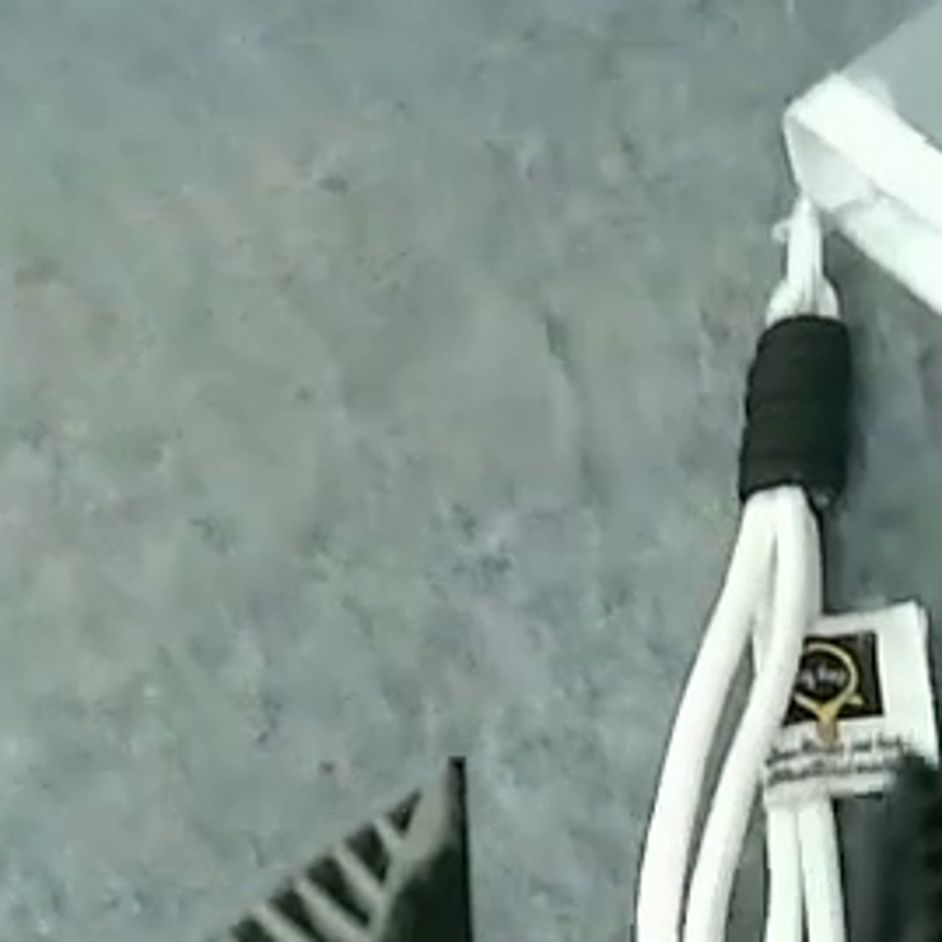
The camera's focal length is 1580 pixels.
the small printed tag at [859, 716]_width (mm): 21
